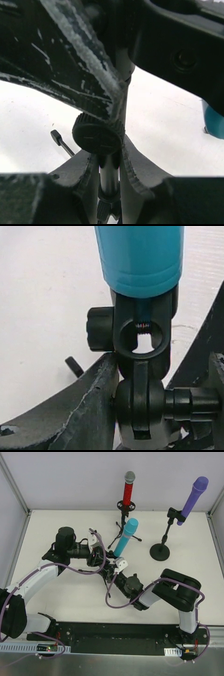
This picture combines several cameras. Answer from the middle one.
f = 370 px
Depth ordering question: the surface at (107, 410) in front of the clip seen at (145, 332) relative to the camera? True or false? True.
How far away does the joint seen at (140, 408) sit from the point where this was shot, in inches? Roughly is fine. 5
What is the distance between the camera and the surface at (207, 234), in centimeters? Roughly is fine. 40
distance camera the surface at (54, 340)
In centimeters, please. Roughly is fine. 37
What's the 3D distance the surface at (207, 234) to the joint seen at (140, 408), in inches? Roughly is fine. 13
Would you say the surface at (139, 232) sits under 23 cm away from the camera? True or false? True.
